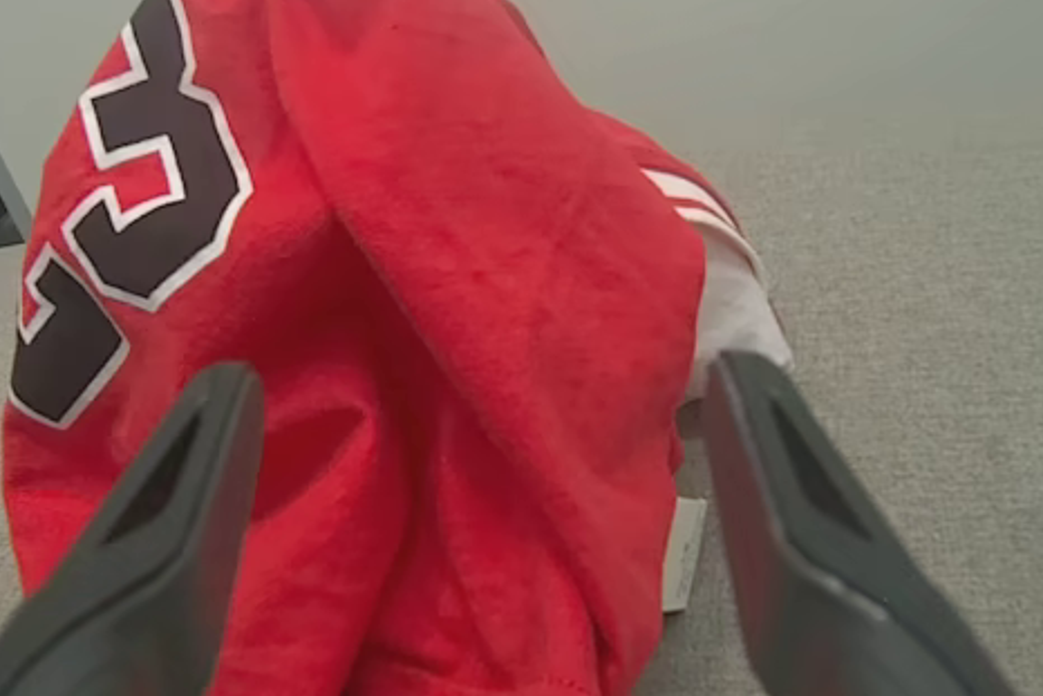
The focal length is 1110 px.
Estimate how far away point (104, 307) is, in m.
0.222
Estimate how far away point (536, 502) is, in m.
0.200
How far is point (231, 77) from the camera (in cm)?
21.7
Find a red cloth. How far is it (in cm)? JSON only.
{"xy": [415, 245], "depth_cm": 19.3}
